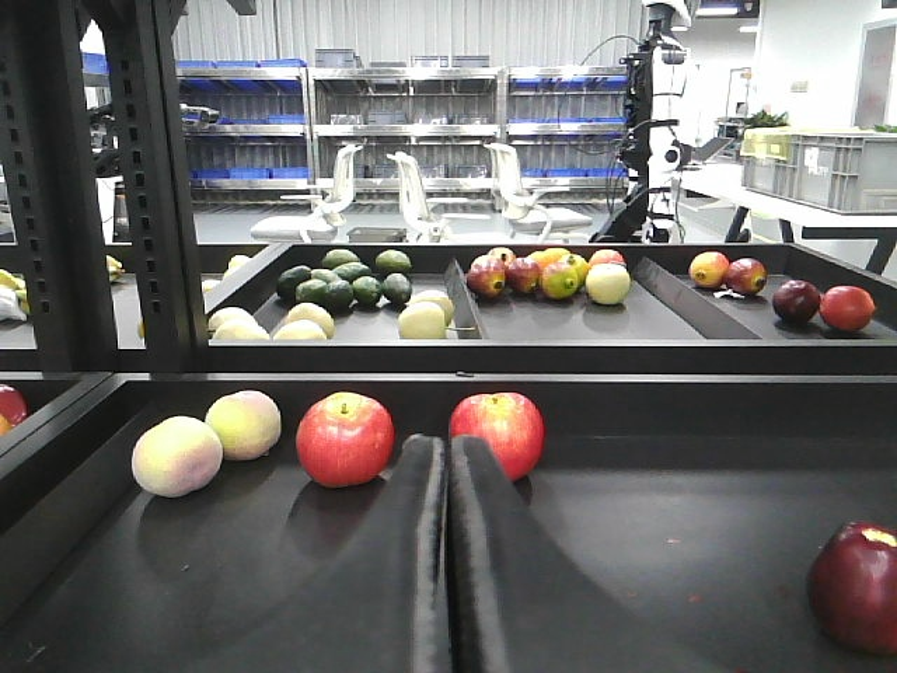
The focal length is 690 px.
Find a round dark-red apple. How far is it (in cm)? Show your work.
Position in the image: (346, 433)
Opposite edges: (296, 445), (395, 431)
Apparent size = sqrt((395 - 296)^2 + (445 - 431)^2) = 100 px
Physical size: about 9.8 cm
Distance = focal length * physical size / apparent size = 690 * 9.8 / 100 = 67.6 cm
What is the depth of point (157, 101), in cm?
77.1
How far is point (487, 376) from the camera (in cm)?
81.0
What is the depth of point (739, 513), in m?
0.659
